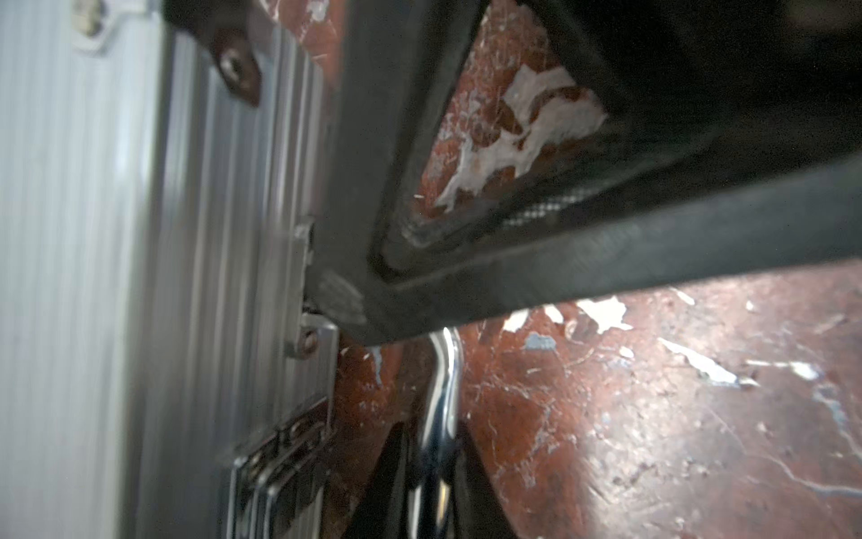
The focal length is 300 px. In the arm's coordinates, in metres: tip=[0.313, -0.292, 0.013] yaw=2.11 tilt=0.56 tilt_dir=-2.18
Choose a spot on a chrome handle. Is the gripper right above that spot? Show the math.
Chrome handle: at (440, 396)
Going straight down, the gripper lands at: (429, 438)
Offset right in the picture: about 0.006 m
Offset up in the picture: about 0.017 m
Picture right, in the arm's axes = (cos(yaw), sin(yaw)) = (cos(2.11), sin(2.11)) = (-0.513, 0.858)
Picture up, in the arm's axes = (-sin(yaw), cos(yaw)) = (-0.858, -0.513)
Move = offset right * picture right + offset up * picture up = 0.006 * (-0.513, 0.858) + 0.017 * (-0.858, -0.513) = (-0.018, -0.004) m
Target = tip + move = (0.313, -0.292) + (-0.018, -0.004) = (0.295, -0.296) m
Length of the move = sqrt((-0.018)^2 + (-0.004)^2) = 0.018 m
Lined up (within 0.02 m)? 0.018 < 0.02, so yes
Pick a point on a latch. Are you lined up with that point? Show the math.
Latch: at (279, 448)
Going straight down, the gripper lands at: (429, 438)
Offset right in the picture: about -0.032 m
Offset up in the picture: about 0.007 m (measured parallel to the ground, though from here the point appears below the landing spot)
Picture right, in the arm's axes = (cos(yaw), sin(yaw)) = (cos(2.11), sin(2.11)) = (-0.513, 0.858)
Picture up, in the arm's axes = (-sin(yaw), cos(yaw)) = (-0.858, -0.513)
Move = offset right * picture right + offset up * picture up = -0.032 * (-0.513, 0.858) + 0.007 * (-0.858, -0.513) = (0.010, -0.031) m
Target = tip + move = (0.313, -0.292) + (0.010, -0.031) = (0.323, -0.323) m
Length of the move = sqrt(0.010^2 + (-0.031)^2) = 0.033 m
Lined up (within 0.02 m)? 0.033 >= 0.02, so no
